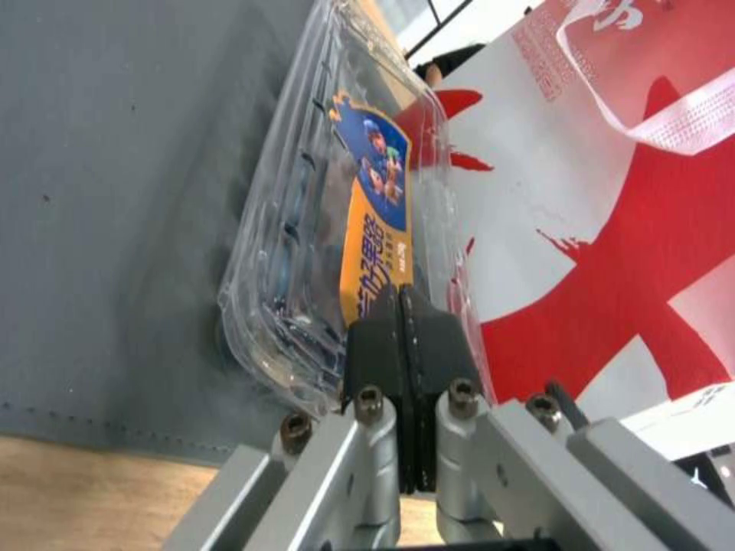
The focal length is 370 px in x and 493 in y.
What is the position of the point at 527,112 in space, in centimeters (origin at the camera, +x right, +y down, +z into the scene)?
(12.9, -10.1, 30.1)

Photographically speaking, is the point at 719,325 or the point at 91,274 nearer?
the point at 91,274

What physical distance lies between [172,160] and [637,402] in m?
0.255

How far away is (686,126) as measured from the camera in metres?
0.191

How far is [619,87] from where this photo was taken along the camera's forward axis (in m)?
0.255

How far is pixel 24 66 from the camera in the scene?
3.84 inches

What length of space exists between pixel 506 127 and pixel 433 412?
0.259m

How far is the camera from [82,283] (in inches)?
3.65

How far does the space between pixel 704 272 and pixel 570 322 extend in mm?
72

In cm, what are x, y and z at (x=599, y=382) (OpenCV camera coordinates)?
(14.2, 4.7, 22.6)

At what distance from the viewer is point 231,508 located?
0.232 ft

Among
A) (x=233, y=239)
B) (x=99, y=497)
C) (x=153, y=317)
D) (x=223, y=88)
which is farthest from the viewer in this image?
(x=223, y=88)

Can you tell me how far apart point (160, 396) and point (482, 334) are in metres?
0.221

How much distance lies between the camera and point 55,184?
0.095 meters

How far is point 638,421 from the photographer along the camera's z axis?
8.48 inches

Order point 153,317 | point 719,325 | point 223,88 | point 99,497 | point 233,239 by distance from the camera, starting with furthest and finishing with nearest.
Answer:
point 719,325, point 223,88, point 233,239, point 153,317, point 99,497

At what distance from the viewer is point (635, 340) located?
22.0cm

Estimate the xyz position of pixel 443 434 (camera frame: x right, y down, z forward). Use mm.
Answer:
(19, 29, 94)

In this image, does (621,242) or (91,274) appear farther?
(621,242)

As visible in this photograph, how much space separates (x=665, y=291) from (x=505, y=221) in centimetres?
10.3

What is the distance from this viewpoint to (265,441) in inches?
5.03

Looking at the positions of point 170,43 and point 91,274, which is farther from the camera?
point 170,43
